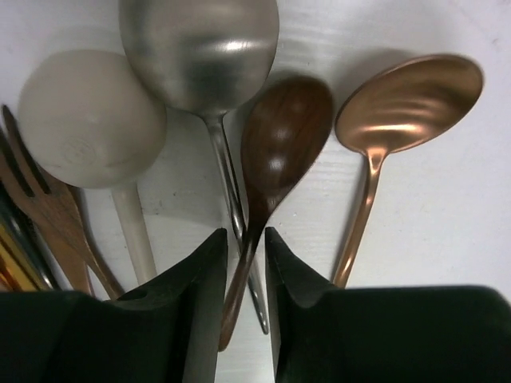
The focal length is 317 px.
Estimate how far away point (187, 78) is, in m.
0.09
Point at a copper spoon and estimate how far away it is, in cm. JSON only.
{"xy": [407, 100], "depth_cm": 11.2}
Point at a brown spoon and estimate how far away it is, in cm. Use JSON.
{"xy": [287, 136], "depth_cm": 11.0}
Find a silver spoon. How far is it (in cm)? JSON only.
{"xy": [199, 48], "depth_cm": 8.7}
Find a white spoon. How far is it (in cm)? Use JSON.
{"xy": [92, 120], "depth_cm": 9.4}
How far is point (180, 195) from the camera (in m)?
0.14
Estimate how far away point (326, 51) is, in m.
0.11
